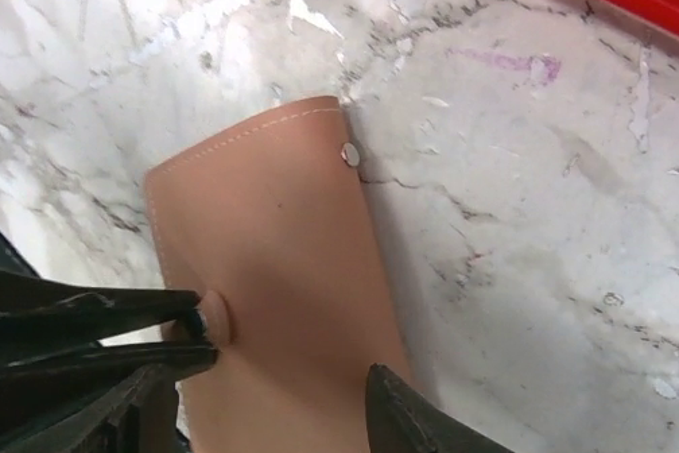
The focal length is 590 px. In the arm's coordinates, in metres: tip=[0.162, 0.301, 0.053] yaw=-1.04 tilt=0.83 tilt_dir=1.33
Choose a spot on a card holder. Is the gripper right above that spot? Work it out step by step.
Card holder: at (294, 285)
Going straight down, the gripper lands at: (310, 352)
Offset right in the picture ≈ -0.005 m
Offset up in the picture ≈ 0.019 m
Picture right, in the arm's axes = (cos(yaw), sin(yaw)) = (cos(-1.04), sin(-1.04)) = (0.506, -0.862)
Picture up, in the arm's axes = (-sin(yaw), cos(yaw)) = (0.862, 0.506)
Move = offset right * picture right + offset up * picture up = -0.005 * (0.506, -0.862) + 0.019 * (0.862, 0.506) = (0.014, 0.014) m
Goal = tip + move = (0.162, 0.301) + (0.014, 0.014) = (0.176, 0.315) m
Distance to move = sqrt(0.014^2 + 0.014^2) = 0.01980 m
Lined up (within 0.02 m)? 0.01980 < 0.02, so yes
